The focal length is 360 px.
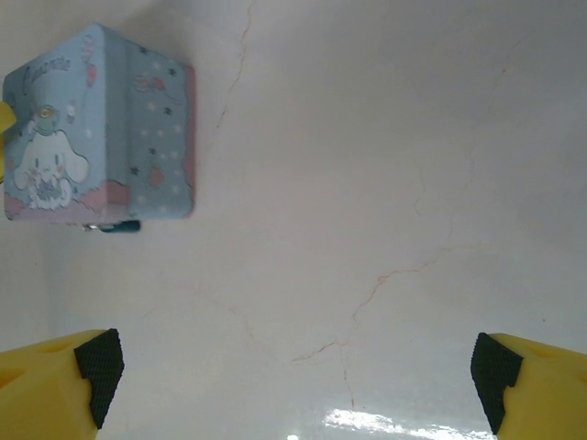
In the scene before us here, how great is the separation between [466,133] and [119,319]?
33.9cm

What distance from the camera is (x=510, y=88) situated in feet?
0.533

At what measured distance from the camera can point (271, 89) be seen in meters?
0.241

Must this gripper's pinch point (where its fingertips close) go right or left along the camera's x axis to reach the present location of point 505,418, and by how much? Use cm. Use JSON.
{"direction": "right", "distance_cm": 4.7}

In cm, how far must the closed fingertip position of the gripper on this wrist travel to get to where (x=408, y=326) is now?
11.6

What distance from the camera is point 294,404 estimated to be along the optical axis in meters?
0.232

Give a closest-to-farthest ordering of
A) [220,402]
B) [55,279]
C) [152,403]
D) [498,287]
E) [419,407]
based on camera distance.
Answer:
[498,287] < [419,407] < [220,402] < [152,403] < [55,279]

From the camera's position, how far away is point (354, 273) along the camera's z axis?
0.208 metres

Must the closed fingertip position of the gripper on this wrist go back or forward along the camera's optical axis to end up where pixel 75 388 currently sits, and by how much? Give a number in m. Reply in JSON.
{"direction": "back", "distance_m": 0.017}

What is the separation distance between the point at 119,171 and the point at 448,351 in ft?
0.726

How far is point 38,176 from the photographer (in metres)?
0.273

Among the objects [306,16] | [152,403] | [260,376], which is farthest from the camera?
[152,403]

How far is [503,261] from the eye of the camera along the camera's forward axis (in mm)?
165

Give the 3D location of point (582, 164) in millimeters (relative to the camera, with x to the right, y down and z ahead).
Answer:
(121, -23, 148)

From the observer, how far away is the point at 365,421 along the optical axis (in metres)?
0.205

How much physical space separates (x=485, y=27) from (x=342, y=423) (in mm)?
225

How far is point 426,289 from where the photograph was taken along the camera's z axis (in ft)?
0.607

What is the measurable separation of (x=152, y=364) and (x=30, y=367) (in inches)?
10.97

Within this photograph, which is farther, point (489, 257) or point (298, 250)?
point (298, 250)

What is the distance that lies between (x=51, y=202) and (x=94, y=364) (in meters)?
0.226

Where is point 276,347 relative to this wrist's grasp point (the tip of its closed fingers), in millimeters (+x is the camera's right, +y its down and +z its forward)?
(-11, 52, 147)

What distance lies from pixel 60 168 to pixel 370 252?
222 millimetres

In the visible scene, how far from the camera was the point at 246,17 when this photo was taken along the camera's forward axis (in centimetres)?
25.3

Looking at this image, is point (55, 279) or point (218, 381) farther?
point (55, 279)

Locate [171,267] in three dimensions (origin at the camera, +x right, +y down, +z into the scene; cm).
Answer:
(-10.1, 4.0, 30.3)

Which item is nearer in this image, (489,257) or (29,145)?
(489,257)

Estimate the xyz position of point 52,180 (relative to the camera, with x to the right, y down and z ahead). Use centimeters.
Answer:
(-17.4, -2.9, 26.1)
